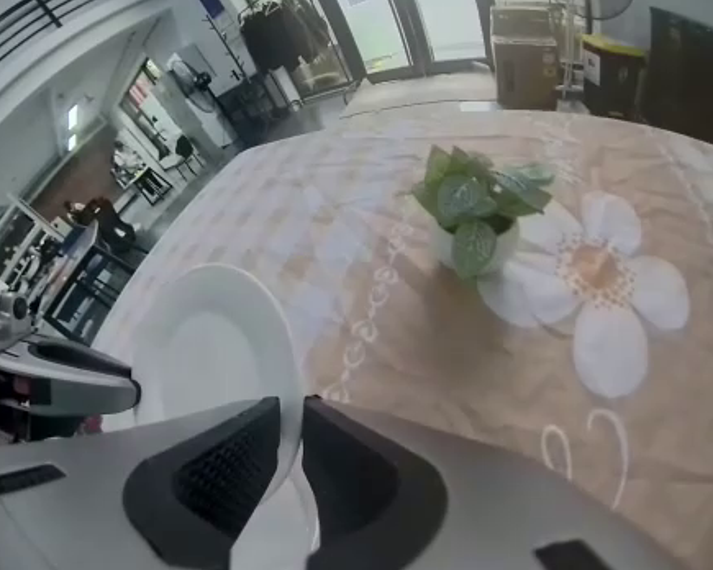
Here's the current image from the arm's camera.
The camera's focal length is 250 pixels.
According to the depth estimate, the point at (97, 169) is 294.3 centimetres from the camera.
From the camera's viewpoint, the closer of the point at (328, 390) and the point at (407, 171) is the point at (328, 390).
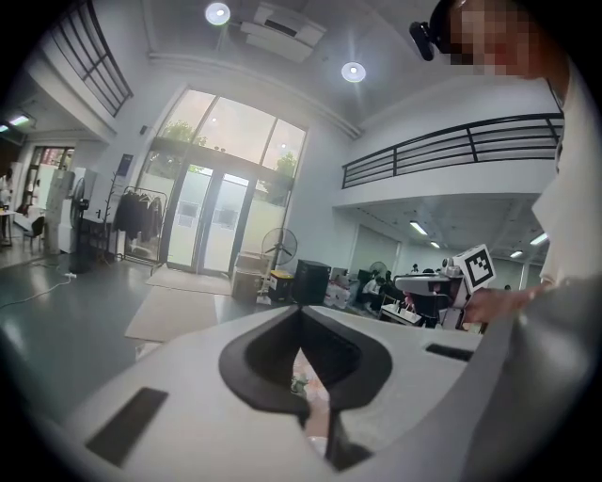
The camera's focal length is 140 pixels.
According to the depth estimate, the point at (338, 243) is 394.9 centimetres from the camera.
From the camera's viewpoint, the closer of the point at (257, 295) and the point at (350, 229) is the point at (257, 295).
